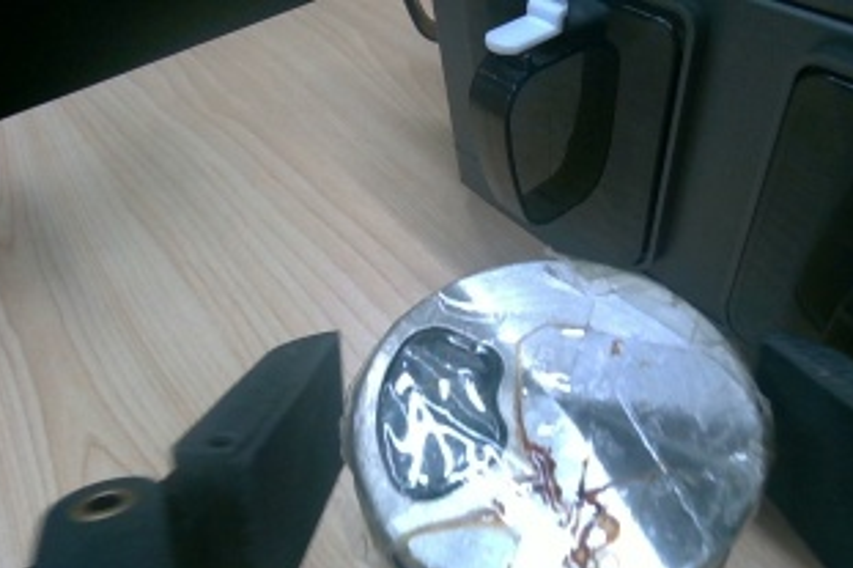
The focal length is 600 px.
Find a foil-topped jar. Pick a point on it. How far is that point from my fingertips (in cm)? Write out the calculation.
Where the fingertips would meet: at (540, 364), depth ≈ 11.2 cm
Foil-topped jar: at (558, 440), depth ≈ 7.2 cm
Forward = object depth - fingertip depth = 7.2 - 11.2 = -4.0 cm
Right of the fingertips ≈ -0.1 cm
Down from the fingertips ≈ 0.7 cm
Total distance = sqrt(forward^2 + right^2 + down^2) = sqrt((-4.0)^2 + (-0.1)^2 + 0.7^2) = 4.1 cm
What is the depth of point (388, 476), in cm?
7.3
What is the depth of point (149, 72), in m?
0.48
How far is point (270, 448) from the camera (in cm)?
7.0
